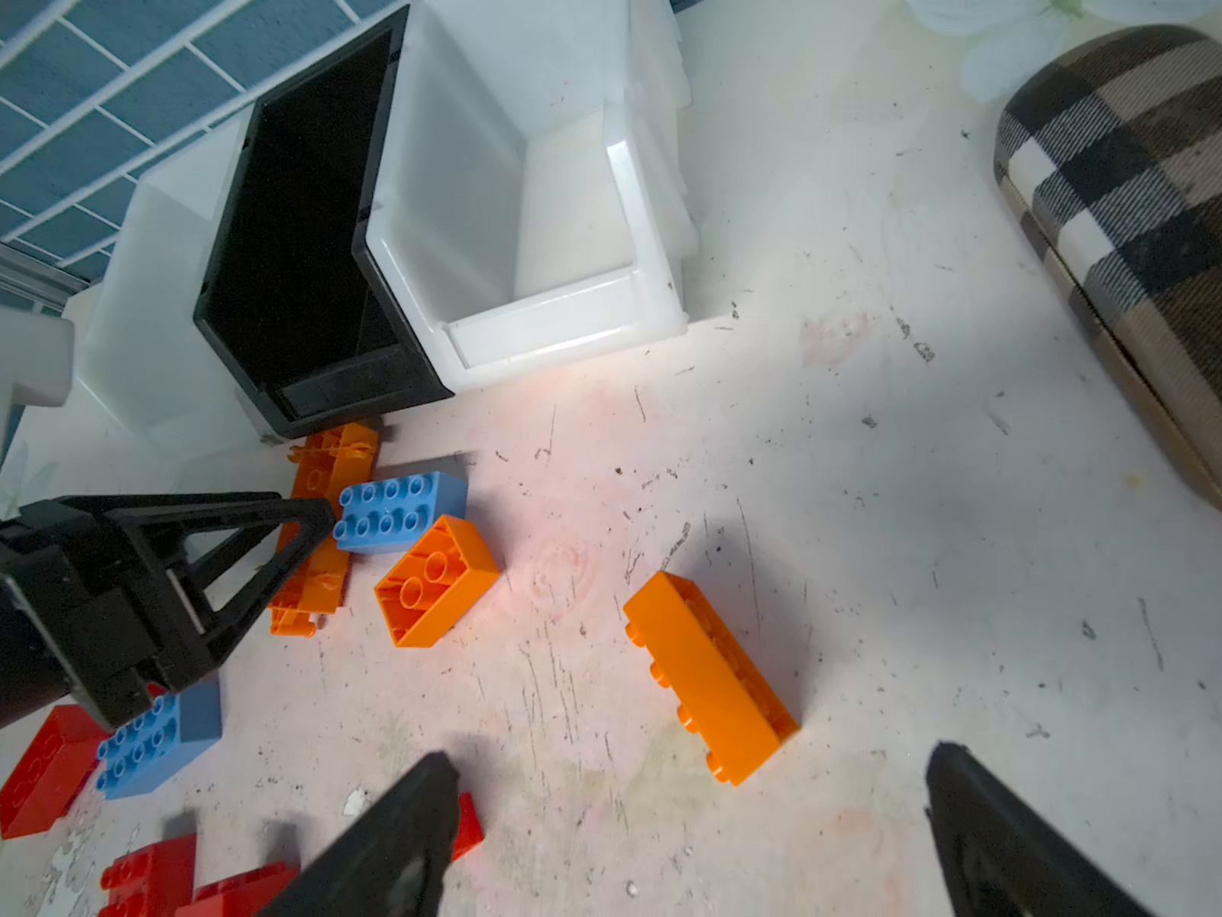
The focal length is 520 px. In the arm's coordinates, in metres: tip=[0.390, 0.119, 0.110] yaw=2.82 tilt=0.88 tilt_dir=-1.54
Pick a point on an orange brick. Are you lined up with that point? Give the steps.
Orange brick: at (707, 675)
Where the gripper would land, going straight down: (770, 734)
Offset right in the image ~ -0.020 m
Offset up in the image ~ 0.015 m
Image right, in the arm's axes = (cos(yaw), sin(yaw)) = (cos(2.82), sin(2.82)) = (-0.949, 0.316)
Image up, in the arm's axes = (-sin(yaw), cos(yaw)) = (-0.316, -0.949)
Move = offset right * image right + offset up * image up = -0.020 * (-0.949, 0.316) + 0.015 * (-0.316, -0.949) = (0.014, -0.021) m
Target = tip + move = (0.390, 0.119) + (0.014, -0.021) = (0.404, 0.098) m
Length of the move = sqrt(0.014**2 + (-0.021)**2) = 0.025 m
Lined up (within 0.02 m)? 0.025 >= 0.02, so no
